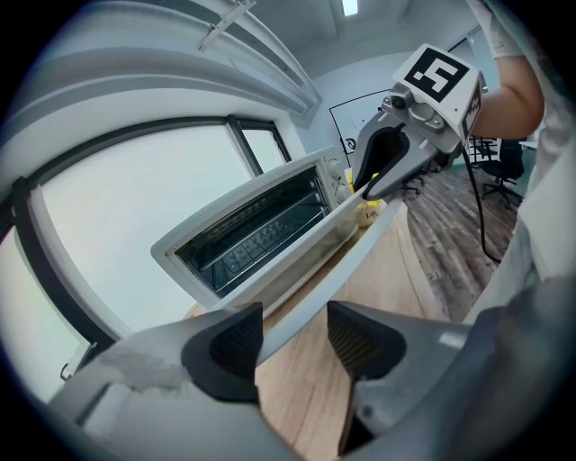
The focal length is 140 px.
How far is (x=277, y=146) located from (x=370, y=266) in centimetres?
225.0

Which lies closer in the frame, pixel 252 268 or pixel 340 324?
pixel 340 324

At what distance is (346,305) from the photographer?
0.248 ft

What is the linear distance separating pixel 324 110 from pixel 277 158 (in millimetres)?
1449

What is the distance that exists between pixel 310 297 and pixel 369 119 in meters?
2.88

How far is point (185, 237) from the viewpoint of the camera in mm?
176

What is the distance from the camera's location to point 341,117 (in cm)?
188.6

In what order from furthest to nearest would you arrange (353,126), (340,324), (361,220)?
(353,126) > (361,220) > (340,324)

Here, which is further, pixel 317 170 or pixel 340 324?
pixel 317 170

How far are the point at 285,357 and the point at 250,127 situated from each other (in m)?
2.01

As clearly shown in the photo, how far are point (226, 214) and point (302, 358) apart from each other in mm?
282

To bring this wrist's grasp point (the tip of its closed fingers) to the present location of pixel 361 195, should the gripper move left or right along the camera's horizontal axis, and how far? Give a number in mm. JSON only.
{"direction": "right", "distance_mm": 80}

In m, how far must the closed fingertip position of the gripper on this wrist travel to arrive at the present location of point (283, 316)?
0.23

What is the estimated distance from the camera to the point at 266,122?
5.566 feet

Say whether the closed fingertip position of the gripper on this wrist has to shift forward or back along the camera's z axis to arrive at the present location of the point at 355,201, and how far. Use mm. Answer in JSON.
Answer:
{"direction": "forward", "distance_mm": 41}

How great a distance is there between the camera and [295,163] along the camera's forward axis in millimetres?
246

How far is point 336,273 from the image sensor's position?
106 millimetres

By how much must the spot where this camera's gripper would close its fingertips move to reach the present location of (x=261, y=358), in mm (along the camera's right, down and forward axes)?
(-28, 34, -37)

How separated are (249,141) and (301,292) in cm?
173.6

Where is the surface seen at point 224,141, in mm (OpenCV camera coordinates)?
(-669, -937, 1160)

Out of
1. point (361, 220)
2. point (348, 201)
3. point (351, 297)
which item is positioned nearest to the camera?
point (348, 201)

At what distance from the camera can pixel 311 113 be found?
2.14 m

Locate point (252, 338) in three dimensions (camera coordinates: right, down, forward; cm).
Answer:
(-2.3, 6.6, 7.0)

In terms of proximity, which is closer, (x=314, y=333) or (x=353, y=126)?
(x=314, y=333)

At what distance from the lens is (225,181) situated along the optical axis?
114.2 centimetres

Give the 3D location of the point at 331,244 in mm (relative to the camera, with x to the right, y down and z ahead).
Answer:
(114, 31, 362)

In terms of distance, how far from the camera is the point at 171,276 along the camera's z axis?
6.57 inches
